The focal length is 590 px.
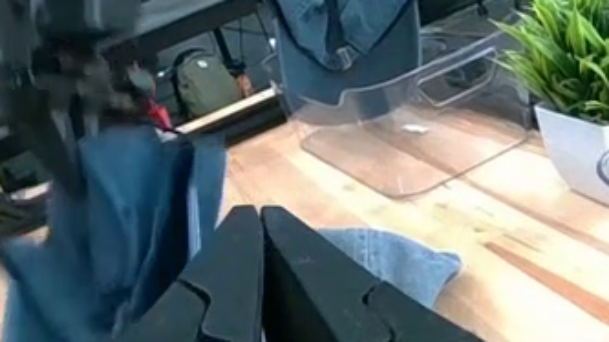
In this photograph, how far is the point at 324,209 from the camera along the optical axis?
0.548m

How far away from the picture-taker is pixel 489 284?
0.396m

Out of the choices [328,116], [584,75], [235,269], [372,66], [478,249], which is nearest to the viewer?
[235,269]

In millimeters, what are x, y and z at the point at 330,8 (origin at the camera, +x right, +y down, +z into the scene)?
(27, -185, 678)

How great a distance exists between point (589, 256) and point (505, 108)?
174 millimetres

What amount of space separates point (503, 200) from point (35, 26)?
362 mm

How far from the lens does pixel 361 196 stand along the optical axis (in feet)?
1.801

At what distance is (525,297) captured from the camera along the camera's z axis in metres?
0.378

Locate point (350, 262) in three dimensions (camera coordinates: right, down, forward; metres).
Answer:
(0.006, 0.012, 0.085)

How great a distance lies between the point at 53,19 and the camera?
1.227 feet

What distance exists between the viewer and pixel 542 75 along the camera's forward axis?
421mm

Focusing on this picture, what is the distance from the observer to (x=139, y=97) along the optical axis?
464 millimetres

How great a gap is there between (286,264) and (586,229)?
0.381 m

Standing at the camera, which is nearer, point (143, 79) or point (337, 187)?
point (143, 79)

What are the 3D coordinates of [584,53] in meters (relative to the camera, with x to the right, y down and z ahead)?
(0.166, -0.071, 0.384)

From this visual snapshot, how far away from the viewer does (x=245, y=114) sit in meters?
0.834

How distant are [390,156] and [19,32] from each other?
30.6cm

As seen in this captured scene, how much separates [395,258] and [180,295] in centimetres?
27.9

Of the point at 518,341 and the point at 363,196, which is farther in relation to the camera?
the point at 363,196

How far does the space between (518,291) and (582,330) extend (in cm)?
4.5

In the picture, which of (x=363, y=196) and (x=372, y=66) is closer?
(x=363, y=196)

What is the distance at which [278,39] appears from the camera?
636mm

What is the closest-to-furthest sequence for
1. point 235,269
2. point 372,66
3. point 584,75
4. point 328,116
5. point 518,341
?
point 235,269 < point 518,341 < point 584,75 < point 328,116 < point 372,66
